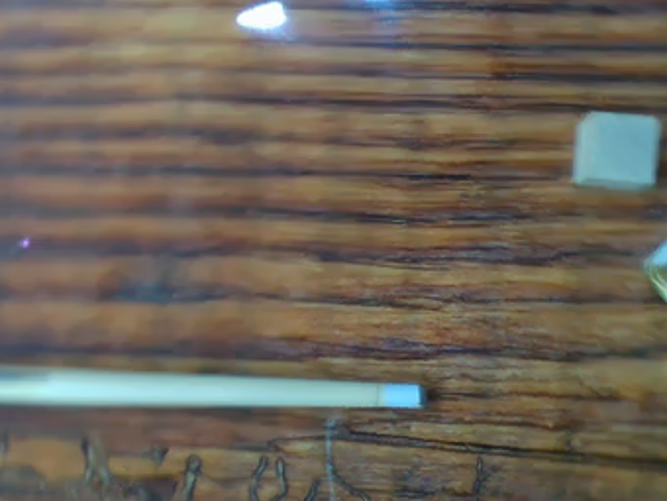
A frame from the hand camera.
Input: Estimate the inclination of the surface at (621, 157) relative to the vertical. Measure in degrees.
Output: 78
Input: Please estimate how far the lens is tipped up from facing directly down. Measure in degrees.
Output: 4
